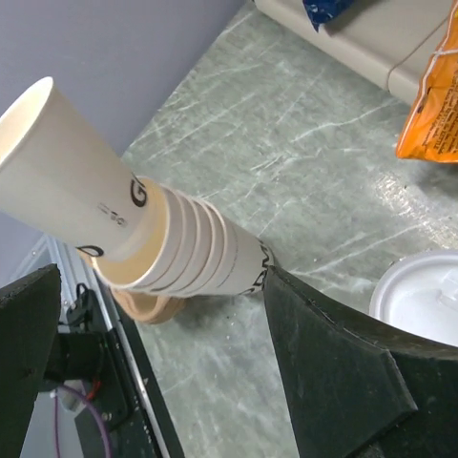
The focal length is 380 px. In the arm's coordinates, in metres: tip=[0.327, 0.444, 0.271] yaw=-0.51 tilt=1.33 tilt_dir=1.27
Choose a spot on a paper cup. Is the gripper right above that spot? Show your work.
Paper cup: at (51, 174)
Spot straight below the gripper: (363, 328)
Offset right in the picture ≈ -0.068 m
Offset up in the picture ≈ 0.063 m
Picture right, in the arm's axes = (cos(yaw), sin(yaw)) = (cos(-0.51), sin(-0.51)) = (0.873, -0.488)
Picture up, in the arm's axes = (-sin(yaw), cos(yaw)) = (0.488, 0.873)
Move = offset right · picture right + offset up · picture up = -0.068 · (0.873, -0.488) + 0.063 · (0.488, 0.873) = (-0.029, 0.088) m
Goal = tip + move = (0.327, 0.444) + (-0.029, 0.088) = (0.298, 0.532) m
Length of the move = √((-0.029)² + 0.088²) = 0.093 m
Lined up (within 0.02 m)? 0.093 ≥ 0.02, so no
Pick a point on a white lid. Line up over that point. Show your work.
White lid: at (424, 296)
Spot straight below the gripper: (363, 328)
Offset right in the picture ≈ 0.057 m
Offset up in the picture ≈ 0.013 m
Picture right, in the arm's axes = (cos(yaw), sin(yaw)) = (cos(-0.51), sin(-0.51)) = (0.873, -0.488)
Picture up, in the arm's axes = (-sin(yaw), cos(yaw)) = (0.488, 0.873)
Move = offset right · picture right + offset up · picture up = 0.057 · (0.873, -0.488) + 0.013 · (0.488, 0.873) = (0.056, -0.016) m
Goal = tip + move = (0.327, 0.444) + (0.056, -0.016) = (0.383, 0.428) m
Length of the move = √(0.056² + (-0.016)²) = 0.058 m
Lined up already (within 0.02 m)? 0.058 ≥ 0.02, so no
